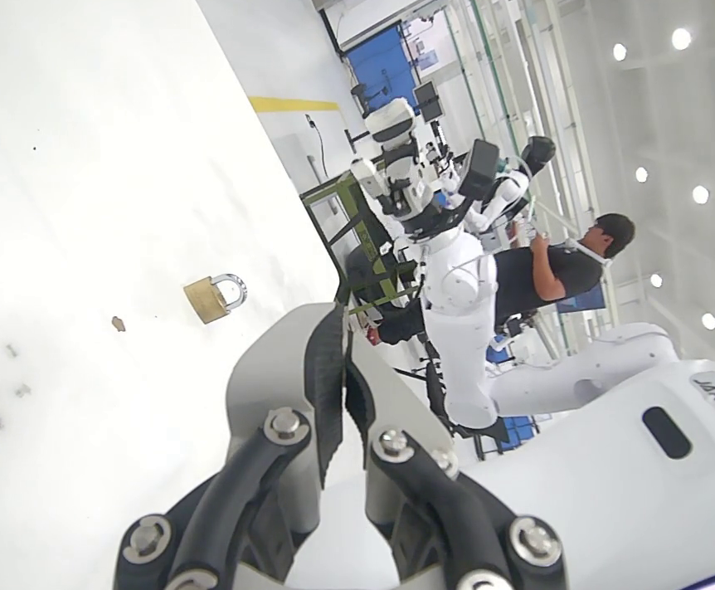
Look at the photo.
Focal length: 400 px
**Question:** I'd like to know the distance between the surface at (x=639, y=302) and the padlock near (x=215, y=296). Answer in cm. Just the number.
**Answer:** 653

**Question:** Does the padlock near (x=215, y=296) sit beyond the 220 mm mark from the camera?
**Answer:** Yes.

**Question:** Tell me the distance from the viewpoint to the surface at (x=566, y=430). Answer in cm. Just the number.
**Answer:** 45

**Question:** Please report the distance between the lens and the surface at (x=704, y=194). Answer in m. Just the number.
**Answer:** 4.32

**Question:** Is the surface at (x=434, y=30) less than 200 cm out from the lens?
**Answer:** No.

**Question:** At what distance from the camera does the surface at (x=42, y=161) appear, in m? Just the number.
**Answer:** 0.31

